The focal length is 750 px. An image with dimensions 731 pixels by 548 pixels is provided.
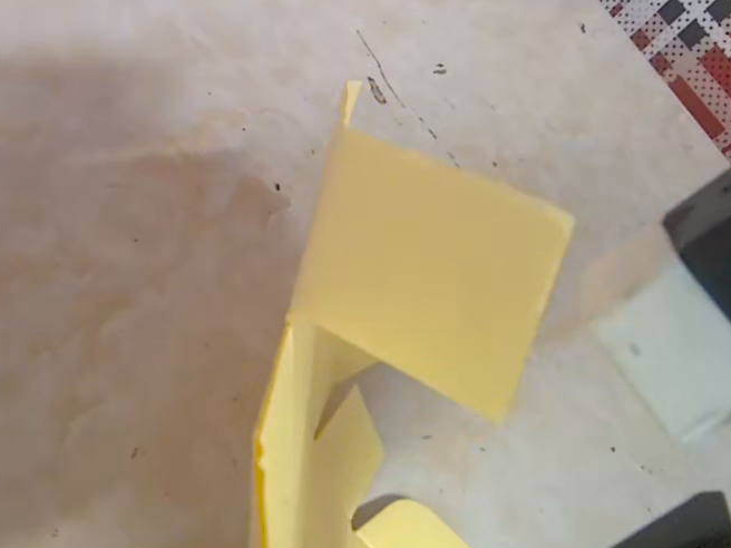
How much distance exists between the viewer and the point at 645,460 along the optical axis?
468 mm

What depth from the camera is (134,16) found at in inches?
16.08

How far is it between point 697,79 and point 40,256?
2.288 ft

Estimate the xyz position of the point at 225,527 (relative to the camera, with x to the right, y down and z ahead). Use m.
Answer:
(-0.058, 0.094, 0.306)

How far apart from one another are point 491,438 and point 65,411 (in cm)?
21.9

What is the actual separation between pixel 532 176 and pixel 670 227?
16.18 inches

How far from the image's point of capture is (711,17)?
2.536 feet

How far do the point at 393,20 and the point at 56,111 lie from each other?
28.5 centimetres

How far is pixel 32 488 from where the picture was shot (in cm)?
26.9

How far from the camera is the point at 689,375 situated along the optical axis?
143 millimetres

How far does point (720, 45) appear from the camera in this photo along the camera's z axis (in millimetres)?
777

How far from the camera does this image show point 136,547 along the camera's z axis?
0.282 metres

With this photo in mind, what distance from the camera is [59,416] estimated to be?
0.286 m

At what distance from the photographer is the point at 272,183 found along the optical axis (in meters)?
0.408

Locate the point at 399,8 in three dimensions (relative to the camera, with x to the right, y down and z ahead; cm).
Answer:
(2.3, -19.0, 56.8)

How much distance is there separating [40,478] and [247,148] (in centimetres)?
20.2

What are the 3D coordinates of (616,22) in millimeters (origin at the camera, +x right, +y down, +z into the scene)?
(239, -232, 764)
